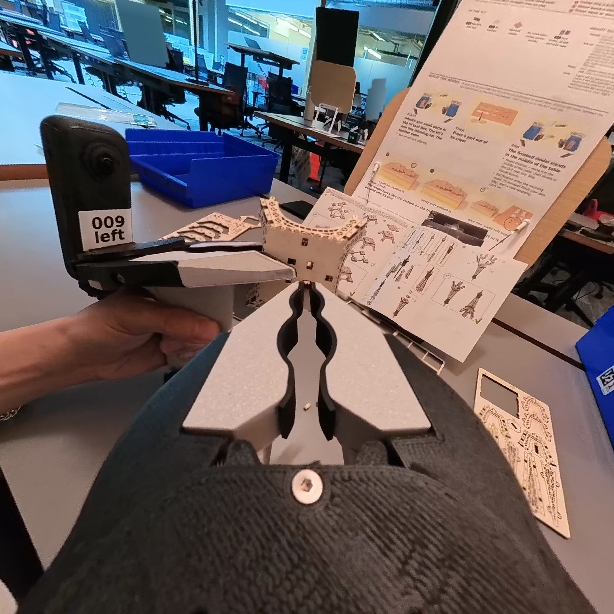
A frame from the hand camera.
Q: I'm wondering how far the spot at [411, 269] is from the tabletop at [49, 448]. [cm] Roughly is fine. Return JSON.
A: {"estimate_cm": 45}
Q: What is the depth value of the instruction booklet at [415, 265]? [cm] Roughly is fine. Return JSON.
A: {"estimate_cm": 40}
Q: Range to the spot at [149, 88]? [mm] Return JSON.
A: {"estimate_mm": 3135}
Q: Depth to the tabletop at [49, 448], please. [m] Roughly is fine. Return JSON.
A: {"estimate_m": 0.20}
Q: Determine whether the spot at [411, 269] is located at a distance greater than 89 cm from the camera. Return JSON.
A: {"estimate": false}
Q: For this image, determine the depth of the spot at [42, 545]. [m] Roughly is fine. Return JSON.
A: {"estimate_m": 0.16}
